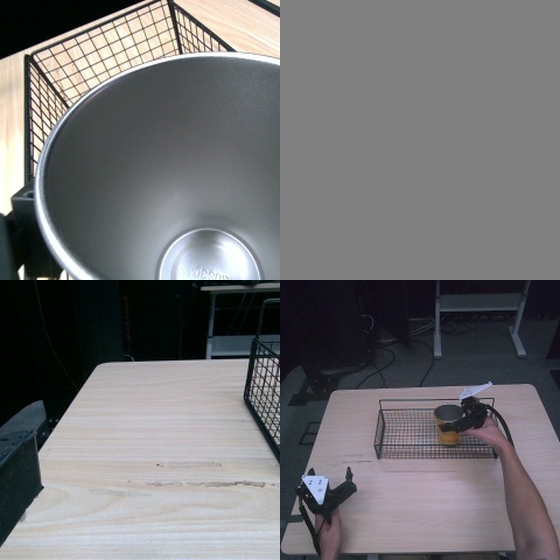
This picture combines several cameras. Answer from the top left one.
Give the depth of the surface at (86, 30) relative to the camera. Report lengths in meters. 0.256 m
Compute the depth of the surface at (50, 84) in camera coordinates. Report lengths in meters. 0.272 m
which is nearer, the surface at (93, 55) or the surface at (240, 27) the surface at (240, 27)
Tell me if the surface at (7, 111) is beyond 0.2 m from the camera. yes
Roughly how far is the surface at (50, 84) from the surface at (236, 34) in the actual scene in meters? 0.232 m
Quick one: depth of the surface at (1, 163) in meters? 0.285 m
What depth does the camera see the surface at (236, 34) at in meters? 0.313 m
